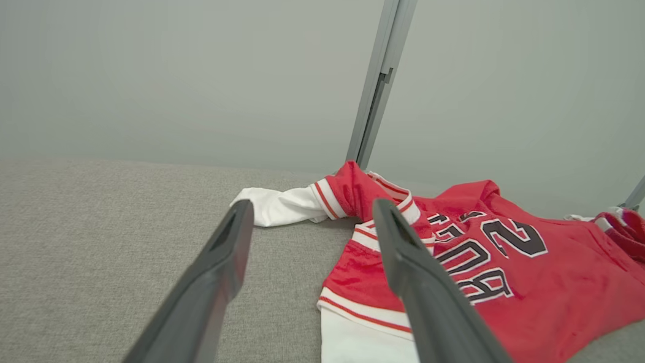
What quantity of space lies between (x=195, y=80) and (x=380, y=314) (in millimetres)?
572

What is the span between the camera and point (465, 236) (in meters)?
0.283

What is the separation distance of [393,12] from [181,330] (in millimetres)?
701

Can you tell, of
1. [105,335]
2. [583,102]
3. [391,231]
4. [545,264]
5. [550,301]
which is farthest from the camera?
[583,102]

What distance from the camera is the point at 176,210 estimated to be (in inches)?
12.19

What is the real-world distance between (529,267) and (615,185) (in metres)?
1.065

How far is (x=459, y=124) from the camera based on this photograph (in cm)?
78.3

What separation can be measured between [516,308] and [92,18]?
0.754 metres

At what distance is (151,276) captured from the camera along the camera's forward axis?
0.757ft

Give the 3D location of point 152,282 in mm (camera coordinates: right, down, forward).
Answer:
(-126, 76, 226)

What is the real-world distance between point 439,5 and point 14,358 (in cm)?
79.3

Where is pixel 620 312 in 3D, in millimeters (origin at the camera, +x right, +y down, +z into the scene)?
(276, 122, 275)

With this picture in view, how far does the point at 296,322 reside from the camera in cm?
22.0

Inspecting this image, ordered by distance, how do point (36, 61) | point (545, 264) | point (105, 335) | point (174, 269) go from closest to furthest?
point (105, 335) < point (174, 269) < point (545, 264) < point (36, 61)

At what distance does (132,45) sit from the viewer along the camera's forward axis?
21.84 inches

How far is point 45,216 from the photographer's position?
0.268m

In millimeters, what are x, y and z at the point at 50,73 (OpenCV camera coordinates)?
(-521, -207, 548)

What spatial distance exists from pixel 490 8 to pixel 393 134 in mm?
350

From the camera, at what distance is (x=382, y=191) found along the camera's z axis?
30.1 cm

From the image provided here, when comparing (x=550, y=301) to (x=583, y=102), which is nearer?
(x=550, y=301)

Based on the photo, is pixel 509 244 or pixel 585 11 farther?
pixel 585 11

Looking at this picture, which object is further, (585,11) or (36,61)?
(585,11)

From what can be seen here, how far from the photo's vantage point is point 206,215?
309 mm
